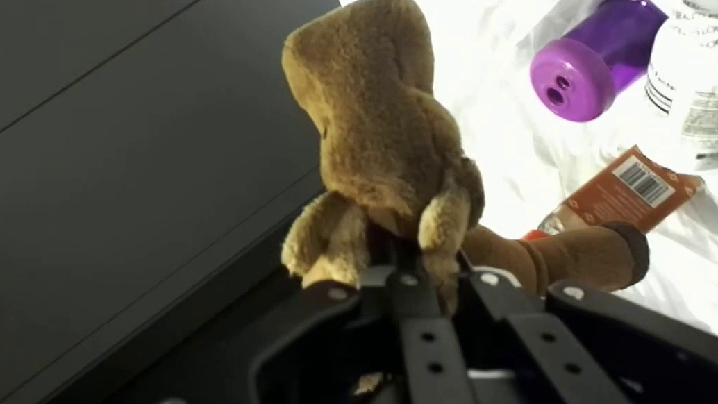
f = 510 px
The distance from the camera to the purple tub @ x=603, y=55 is 247 millimetres.
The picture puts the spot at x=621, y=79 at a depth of 257 millimetres.
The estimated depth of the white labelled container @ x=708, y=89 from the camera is 212 millimetres.
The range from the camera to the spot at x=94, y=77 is 1157 millimetres.
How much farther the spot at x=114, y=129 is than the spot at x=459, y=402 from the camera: 1128 millimetres.
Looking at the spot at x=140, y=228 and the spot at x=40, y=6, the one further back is the spot at x=140, y=228.
